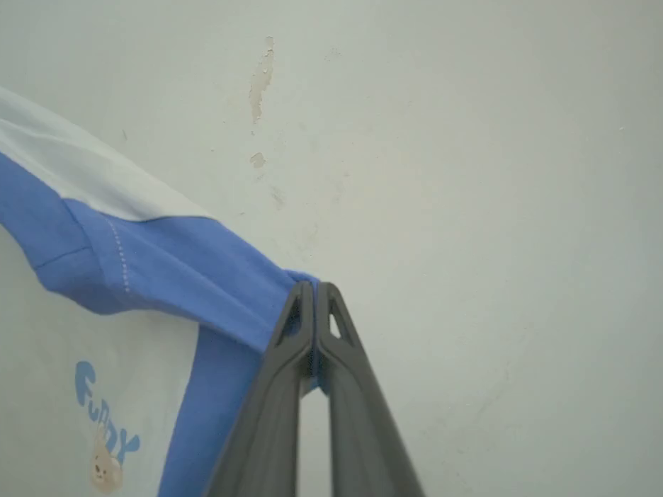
The distance between the lens and the point at column 464, row 129 is 36 centimetres.
The point at column 416, row 138 and the point at column 286, row 20 are 20 centimetres apart.
A straight line from the point at column 451, row 75 to the point at column 464, row 129 would be 6 centimetres long.
